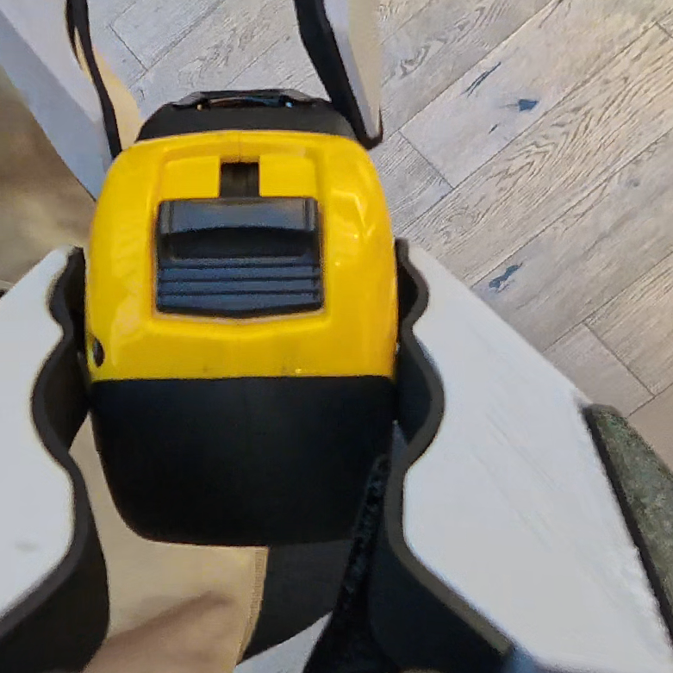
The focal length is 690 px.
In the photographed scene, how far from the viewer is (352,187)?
101 millimetres

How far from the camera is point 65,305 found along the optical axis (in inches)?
4.26

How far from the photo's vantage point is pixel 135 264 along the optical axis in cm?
9.3

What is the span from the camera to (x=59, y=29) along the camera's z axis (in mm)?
125

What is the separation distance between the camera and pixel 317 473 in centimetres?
10.1

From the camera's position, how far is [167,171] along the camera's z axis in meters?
0.10

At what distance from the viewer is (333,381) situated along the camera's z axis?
9.7cm
